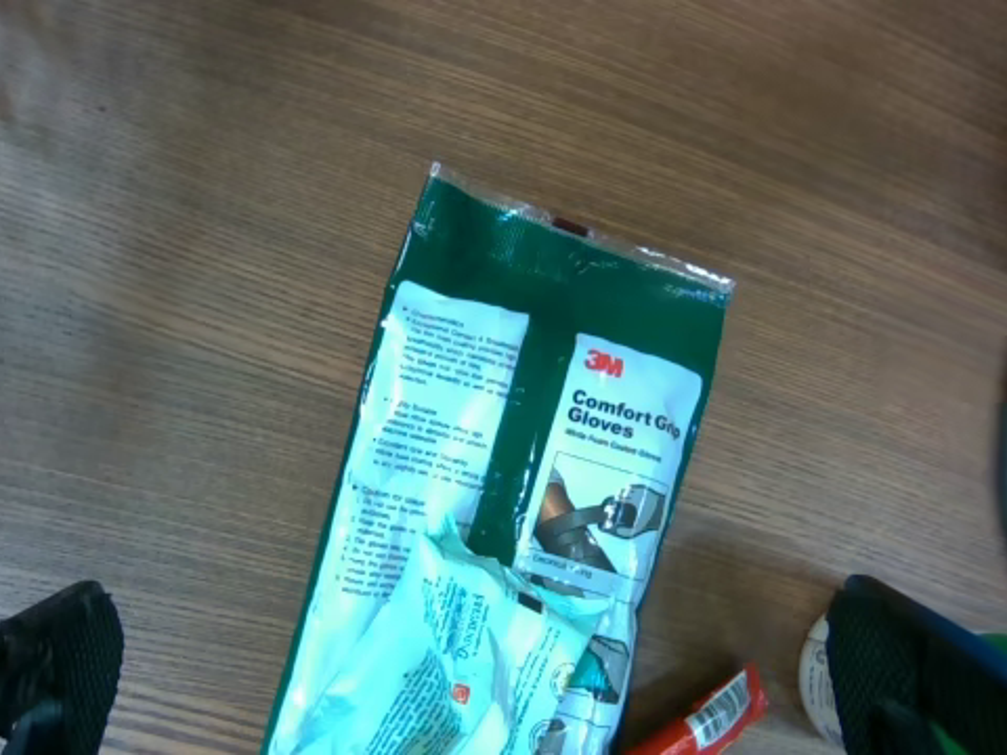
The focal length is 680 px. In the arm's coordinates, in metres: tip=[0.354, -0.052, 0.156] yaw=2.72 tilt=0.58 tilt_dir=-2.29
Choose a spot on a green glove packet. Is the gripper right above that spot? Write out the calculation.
Green glove packet: pixel (525, 493)
Spot straight below the gripper: (392, 514)
Offset right in the picture ≈ 0.050 m
Offset up in the picture ≈ 0.007 m
Picture right, in the arm's axes = (cos(yaw), sin(yaw)) = (cos(2.72), sin(2.72)) = (-0.912, 0.409)
Picture up, in the arm's axes = (-sin(yaw), cos(yaw)) = (-0.409, -0.912)
Move = offset right × picture right + offset up × picture up = 0.050 × (-0.912, 0.409) + 0.007 × (-0.409, -0.912) = (-0.048, 0.014) m
Goal = tip + move = (0.354, -0.052) + (-0.048, 0.014) = (0.306, -0.038) m
Length of the move = √((-0.048)² + 0.014²) = 0.050 m
Lined up (within 0.02 m)? 0.050 ≥ 0.02, so no
